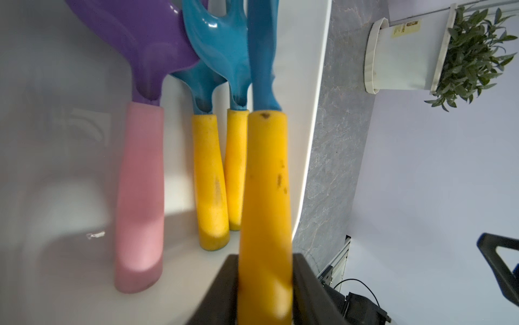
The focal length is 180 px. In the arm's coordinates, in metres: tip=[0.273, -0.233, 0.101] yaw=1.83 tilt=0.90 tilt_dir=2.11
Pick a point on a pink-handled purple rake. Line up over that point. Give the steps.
Pink-handled purple rake: at (140, 191)
Where the gripper would land: (181, 209)
Offset right in the picture ~ -0.033 m
Offset up in the picture ~ 0.032 m
Picture right, in the arm's axes = (cos(yaw), sin(yaw)) = (cos(1.83), sin(1.83)) = (-0.256, 0.967)
Picture up, in the arm's axes = (-sin(yaw), cos(yaw)) = (-0.967, -0.256)
Move = offset right * picture right + offset up * picture up = -0.033 * (-0.256, 0.967) + 0.032 * (-0.967, -0.256) = (-0.022, -0.040) m
Goal = tip + move = (0.273, -0.233) + (-0.022, -0.040) = (0.251, -0.273) m
Distance to move = sqrt((-0.022)**2 + (-0.040)**2) = 0.046 m
Lined up before the move (within 0.02 m)? 0.046 >= 0.02, so no
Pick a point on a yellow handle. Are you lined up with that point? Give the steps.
Yellow handle: at (265, 183)
Where the gripper would land: (181, 209)
Offset right in the picture ~ -0.011 m (as if seen from straight overhead; perspective puts the point's pixel right of the landing spot)
Offset up in the picture ~ 0.047 m
Picture right, in the arm's axes = (cos(yaw), sin(yaw)) = (cos(1.83), sin(1.83)) = (-0.256, 0.967)
Picture up, in the arm's axes = (-sin(yaw), cos(yaw)) = (-0.967, -0.256)
Move = offset right * picture right + offset up * picture up = -0.011 * (-0.256, 0.967) + 0.047 * (-0.967, -0.256) = (-0.043, -0.023) m
Goal = tip + move = (0.273, -0.233) + (-0.043, -0.023) = (0.230, -0.256) m
Distance to move = sqrt((-0.043)**2 + (-0.023)**2) = 0.049 m
Lined up (within 0.02 m)? 0.049 >= 0.02, so no
